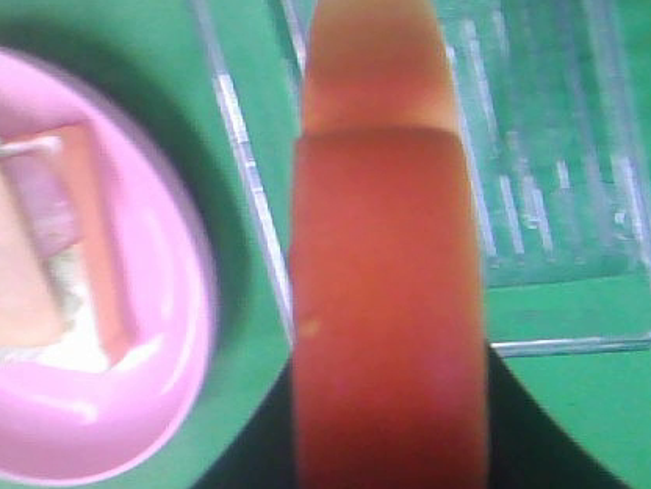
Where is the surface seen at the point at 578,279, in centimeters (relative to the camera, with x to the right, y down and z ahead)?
(9.8, 1.4, 29.9)

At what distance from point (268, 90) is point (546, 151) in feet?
0.369

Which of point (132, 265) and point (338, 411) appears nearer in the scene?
point (338, 411)

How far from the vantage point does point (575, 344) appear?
1.011 feet

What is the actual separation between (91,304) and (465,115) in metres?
0.178

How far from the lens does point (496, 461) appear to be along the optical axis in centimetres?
8.3

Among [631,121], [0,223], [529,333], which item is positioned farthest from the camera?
[0,223]

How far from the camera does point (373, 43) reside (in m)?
0.094

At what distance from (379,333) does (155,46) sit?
0.910 feet

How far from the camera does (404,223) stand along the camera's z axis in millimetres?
77

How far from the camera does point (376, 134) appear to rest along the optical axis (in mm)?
82

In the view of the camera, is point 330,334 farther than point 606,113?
No

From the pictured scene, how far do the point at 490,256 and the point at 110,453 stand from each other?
0.197 m

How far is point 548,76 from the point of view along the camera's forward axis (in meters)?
0.279

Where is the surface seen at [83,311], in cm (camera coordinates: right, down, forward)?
(-10.3, 2.8, 34.6)

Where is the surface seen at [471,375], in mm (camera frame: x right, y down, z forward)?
(15, 13, 78)

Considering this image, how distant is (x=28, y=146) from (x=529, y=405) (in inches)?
11.12

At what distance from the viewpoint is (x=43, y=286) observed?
34.2 cm

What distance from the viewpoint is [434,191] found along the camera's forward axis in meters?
0.078

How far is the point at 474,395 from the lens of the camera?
7.8 centimetres

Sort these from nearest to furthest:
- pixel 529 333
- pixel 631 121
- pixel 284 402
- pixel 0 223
pixel 284 402
pixel 631 121
pixel 529 333
pixel 0 223

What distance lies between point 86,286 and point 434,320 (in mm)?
289

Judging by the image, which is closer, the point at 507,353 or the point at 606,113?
the point at 606,113
